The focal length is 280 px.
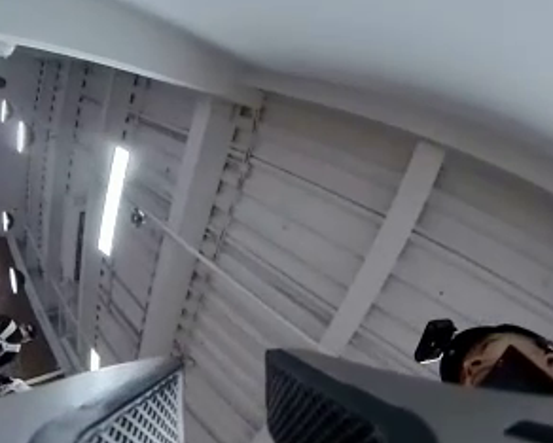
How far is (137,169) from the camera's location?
10.481 feet

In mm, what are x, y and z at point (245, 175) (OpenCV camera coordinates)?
(-258, -397, 2397)

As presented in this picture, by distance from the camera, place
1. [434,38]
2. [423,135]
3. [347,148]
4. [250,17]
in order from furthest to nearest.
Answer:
[347,148] → [423,135] → [250,17] → [434,38]

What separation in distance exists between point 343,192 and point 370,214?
238 mm

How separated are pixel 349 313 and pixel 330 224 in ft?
2.12

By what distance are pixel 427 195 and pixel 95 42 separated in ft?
5.88

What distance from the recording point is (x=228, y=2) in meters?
0.80

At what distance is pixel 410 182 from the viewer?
4.894ft

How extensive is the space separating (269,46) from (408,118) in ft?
2.50

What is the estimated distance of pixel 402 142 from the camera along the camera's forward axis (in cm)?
176.8

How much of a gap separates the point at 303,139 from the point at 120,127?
260.6 cm

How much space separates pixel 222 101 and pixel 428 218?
1696 millimetres

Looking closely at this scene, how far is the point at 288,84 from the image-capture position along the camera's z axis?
166.1 centimetres

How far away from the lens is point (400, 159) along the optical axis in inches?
70.37

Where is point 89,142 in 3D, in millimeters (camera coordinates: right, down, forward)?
(-2856, -1242, 3721)

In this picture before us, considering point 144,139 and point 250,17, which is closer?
point 250,17

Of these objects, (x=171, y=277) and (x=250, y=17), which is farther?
(x=171, y=277)

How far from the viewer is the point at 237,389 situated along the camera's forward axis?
2.69m

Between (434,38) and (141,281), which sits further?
(141,281)

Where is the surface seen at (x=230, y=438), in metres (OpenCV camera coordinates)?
(-0.437, 2.504, 2.806)

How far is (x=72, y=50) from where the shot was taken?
93.7 cm

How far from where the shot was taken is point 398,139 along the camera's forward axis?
1.78m

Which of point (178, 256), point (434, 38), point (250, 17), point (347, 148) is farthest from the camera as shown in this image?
point (178, 256)
